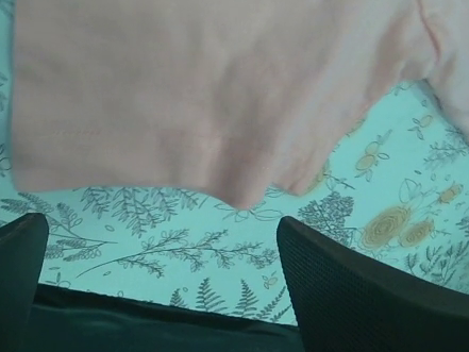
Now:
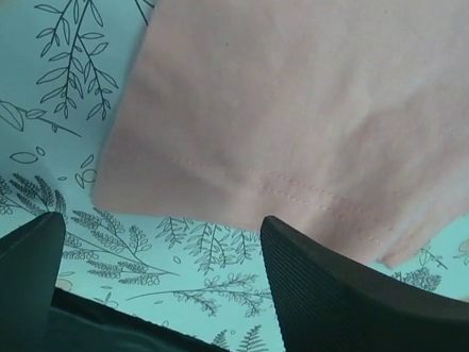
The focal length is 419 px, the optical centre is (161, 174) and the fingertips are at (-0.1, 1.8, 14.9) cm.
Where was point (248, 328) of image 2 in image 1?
[198, 282]
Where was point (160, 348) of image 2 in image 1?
[125, 320]
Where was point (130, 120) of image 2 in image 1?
[25, 106]
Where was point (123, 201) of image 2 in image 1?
[42, 181]
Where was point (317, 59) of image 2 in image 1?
[166, 24]
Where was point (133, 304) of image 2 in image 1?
[84, 280]
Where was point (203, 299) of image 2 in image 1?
[147, 262]
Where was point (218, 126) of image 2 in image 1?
[103, 96]
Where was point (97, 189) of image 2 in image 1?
[16, 175]
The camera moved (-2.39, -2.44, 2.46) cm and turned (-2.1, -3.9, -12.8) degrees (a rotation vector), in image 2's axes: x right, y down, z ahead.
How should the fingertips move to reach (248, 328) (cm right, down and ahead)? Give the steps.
In image 1: (198, 282)
Lens distortion: small
Corrected for the turn = (198, 282) rotated by (2.1, 3.9, 12.8) degrees = (203, 275)
Parallax in y = 275 - 328 = -53 px
Pixels from centre = 275 - 174 = 101 px
Depth = (focal length · move down - pixels from centre · move ahead) / parallax = (419 · (-2.44) - 101 · 2.46) / (-53) = (-1022.36 - 248.46) / (-53) = -1270.82 / (-53) = 24.0 cm
Right of the camera = (x - centre x) · depth / focal length = (248 - 161) · 24.0 / 419 = 5.0 cm
Down from the camera = (y - centre y) · depth / focal length = (328 - 174) · 24.0 / 419 = 8.8 cm
From the fingertips = (right, down, depth) - fingertips = (5.0, 8.8, 24.0) - (-0.1, 1.8, 14.9) = (5.1, 7.0, 9.1) cm
Would the fingertips close on that exact spot? no
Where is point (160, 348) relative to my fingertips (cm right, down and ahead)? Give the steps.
In image 1: (125, 320)
Lens distortion: small
Corrected for the turn = (125, 320) rotated by (2.1, 3.9, 12.8) degrees = (124, 294)
Parallax in y = 294 - 348 = -54 px
Pixels from centre = 294 - 174 = 120 px
Depth = (focal length · move down - pixels from centre · move ahead) / parallax = (419 · (-2.44) - 120 · 2.46) / (-54) = (-1022.36 - 295.2) / (-54) = -1317.56 / (-54) = 24.4 cm
Right of the camera = (x - centre x) · depth / focal length = (160 - 161) · 24.4 / 419 = -0.1 cm
Down from the camera = (y - centre y) · depth / focal length = (348 - 174) · 24.4 / 419 = 10.1 cm
From the fingertips = (right, down, depth) - fingertips = (-0.1, 10.1, 24.4) - (-0.1, 1.8, 14.9) = (0.0, 8.3, 9.5) cm
Would the fingertips close on that exact spot? no
